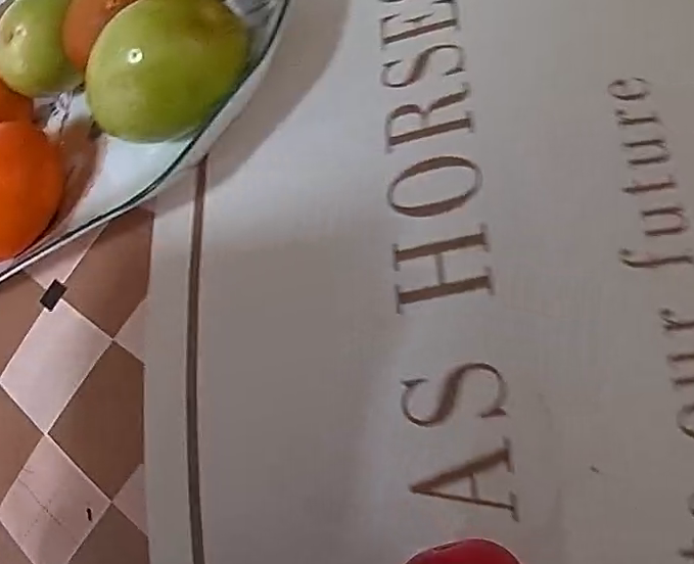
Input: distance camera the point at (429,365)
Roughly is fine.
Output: 17 centimetres
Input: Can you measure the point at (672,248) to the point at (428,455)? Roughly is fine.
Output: 9 centimetres
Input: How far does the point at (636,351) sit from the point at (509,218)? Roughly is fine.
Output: 5 centimetres
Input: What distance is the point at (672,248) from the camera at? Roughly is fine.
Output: 15 centimetres
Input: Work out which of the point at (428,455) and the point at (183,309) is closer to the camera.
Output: the point at (428,455)
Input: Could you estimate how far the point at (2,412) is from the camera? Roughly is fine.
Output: 25 centimetres
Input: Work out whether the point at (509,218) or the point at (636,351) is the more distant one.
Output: the point at (509,218)
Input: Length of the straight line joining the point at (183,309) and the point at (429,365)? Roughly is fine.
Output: 9 centimetres
